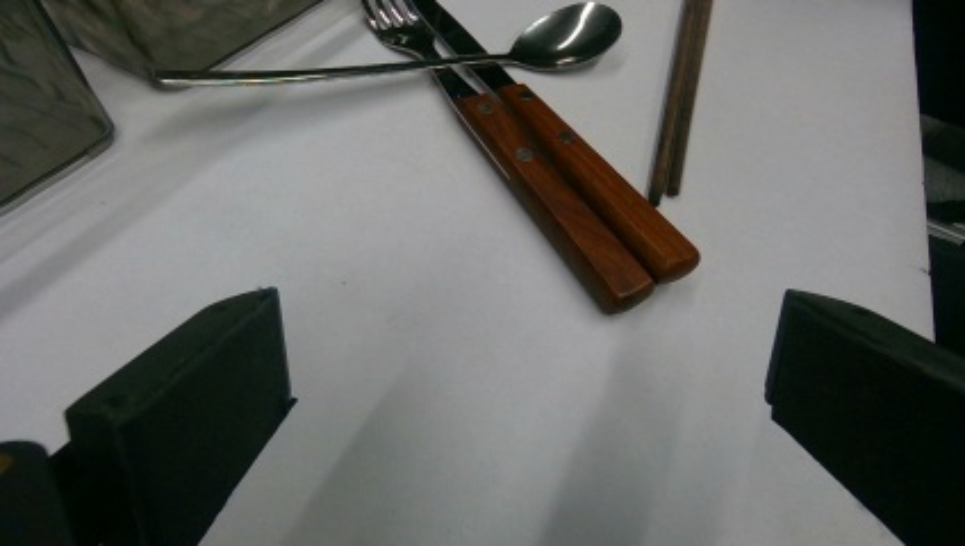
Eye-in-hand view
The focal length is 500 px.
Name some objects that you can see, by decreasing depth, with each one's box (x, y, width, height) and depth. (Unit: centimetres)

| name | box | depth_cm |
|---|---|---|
| silver metal spoon | [155, 2, 466, 87] | 21.0 |
| brown wooden chopstick | [649, 0, 63, 205] | 20.8 |
| wooden handled knife | [412, 0, 287, 282] | 14.2 |

